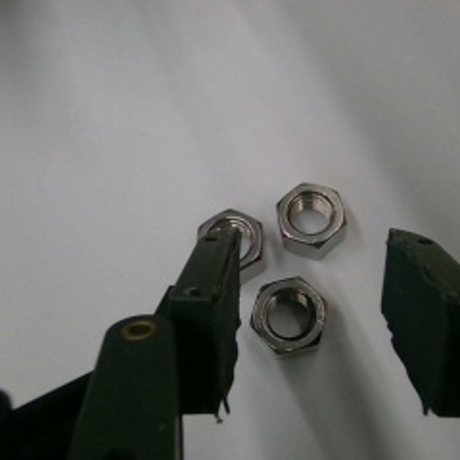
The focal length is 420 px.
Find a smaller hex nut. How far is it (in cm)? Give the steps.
Position in the image: (288, 292)
Edges: (262, 287), (319, 344)
Apparent span = √((319 − 262)² + (344 − 287)²) = 81 px
Real span ≈ 2.4 cm
Depth = focal length × real span / apparent span = 420 × 2.4 / 81 = 12.4 cm
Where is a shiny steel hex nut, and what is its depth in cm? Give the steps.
Position in the image: (309, 196)
Edges: (312, 184), (312, 257)
Apparent span = 257 − 184 = 73 px
Real span ≈ 2.3 cm
Depth = focal length × real span / apparent span = 420 × 2.3 / 73 = 13.2 cm
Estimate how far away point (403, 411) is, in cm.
11.9
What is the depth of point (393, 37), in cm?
17.4
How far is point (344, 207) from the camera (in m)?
0.131
